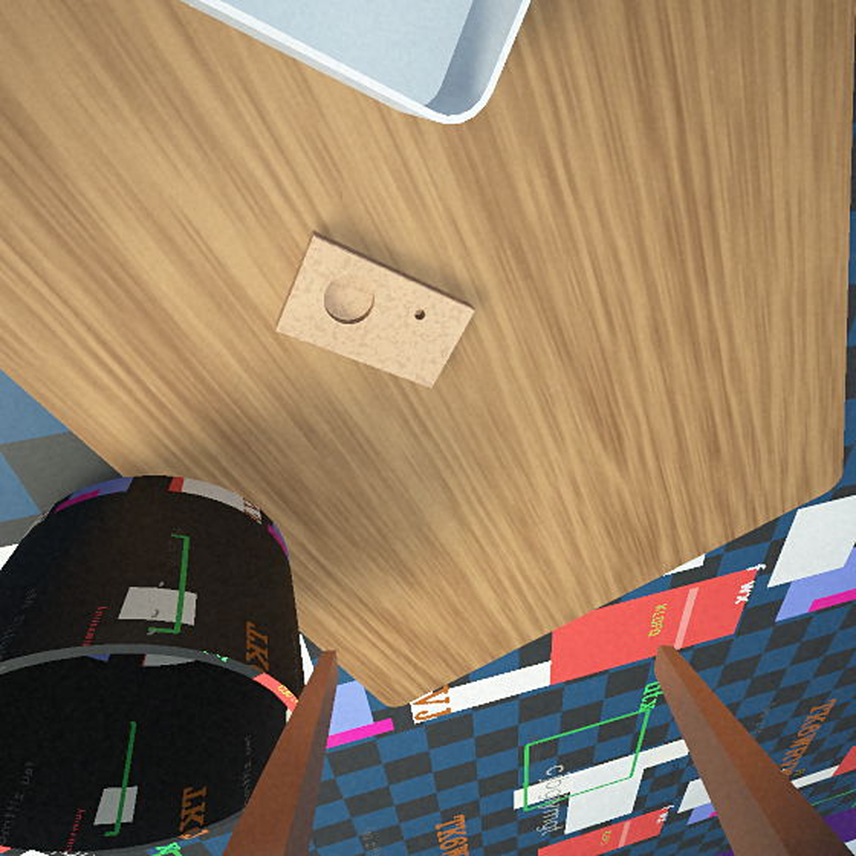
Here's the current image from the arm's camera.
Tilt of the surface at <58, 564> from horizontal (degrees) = 86
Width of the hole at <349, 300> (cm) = 1.9
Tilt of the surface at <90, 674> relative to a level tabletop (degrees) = 85
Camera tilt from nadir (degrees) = 35
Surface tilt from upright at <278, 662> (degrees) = 3
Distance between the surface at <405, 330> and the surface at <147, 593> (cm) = 13.0
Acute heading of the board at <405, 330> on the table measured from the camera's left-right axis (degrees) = 28
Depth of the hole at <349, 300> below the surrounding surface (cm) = 0.4
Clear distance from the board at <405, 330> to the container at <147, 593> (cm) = 8.1
